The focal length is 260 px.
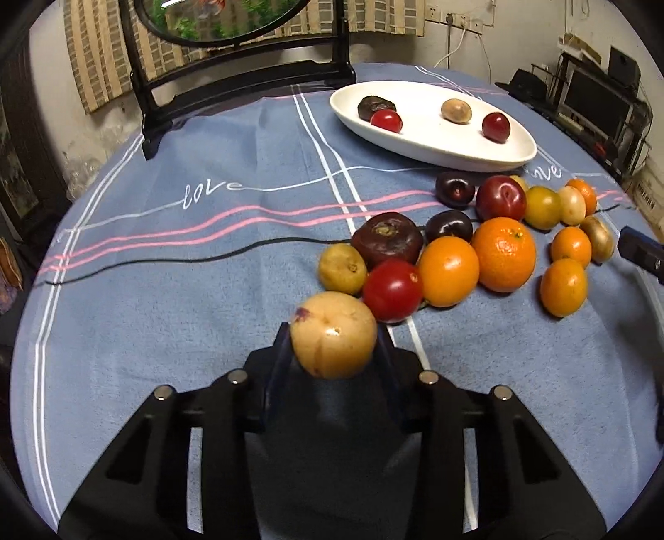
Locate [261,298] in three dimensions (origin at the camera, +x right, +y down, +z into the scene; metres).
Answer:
(-0.041, 0.020, 0.142)

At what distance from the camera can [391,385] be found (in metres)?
0.081

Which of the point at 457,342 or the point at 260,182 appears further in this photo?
the point at 260,182

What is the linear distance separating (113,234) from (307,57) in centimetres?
100.3

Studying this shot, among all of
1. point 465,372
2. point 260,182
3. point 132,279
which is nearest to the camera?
point 465,372

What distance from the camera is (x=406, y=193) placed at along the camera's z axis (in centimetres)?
18.9

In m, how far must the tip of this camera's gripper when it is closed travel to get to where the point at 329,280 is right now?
0.026

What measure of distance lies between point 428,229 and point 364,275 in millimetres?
56

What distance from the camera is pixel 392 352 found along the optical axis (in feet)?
0.310

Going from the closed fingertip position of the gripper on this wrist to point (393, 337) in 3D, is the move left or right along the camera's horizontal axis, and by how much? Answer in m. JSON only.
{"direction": "right", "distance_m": 0.033}

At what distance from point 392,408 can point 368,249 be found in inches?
3.44

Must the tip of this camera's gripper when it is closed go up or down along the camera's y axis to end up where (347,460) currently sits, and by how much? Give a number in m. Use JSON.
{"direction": "down", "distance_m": 0.053}

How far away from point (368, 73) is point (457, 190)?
0.424 meters

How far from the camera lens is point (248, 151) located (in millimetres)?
239

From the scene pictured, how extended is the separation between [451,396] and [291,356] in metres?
0.069

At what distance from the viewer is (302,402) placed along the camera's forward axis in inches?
4.21

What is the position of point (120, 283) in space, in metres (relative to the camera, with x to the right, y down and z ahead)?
(-0.162, 0.015, 0.146)

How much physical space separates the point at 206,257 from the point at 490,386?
191 millimetres

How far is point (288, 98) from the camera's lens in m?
0.359

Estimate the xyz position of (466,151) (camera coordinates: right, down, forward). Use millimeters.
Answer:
(145, -120, 229)

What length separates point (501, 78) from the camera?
85.6 centimetres

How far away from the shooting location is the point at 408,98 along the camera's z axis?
12.17 inches

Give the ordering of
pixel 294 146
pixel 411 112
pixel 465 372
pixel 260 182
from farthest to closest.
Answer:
pixel 411 112 > pixel 294 146 > pixel 260 182 > pixel 465 372

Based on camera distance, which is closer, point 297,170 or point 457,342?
point 457,342

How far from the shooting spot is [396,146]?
0.645 ft

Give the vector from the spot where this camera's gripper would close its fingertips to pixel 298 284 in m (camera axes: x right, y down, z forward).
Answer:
(-0.019, -0.023, 0.015)
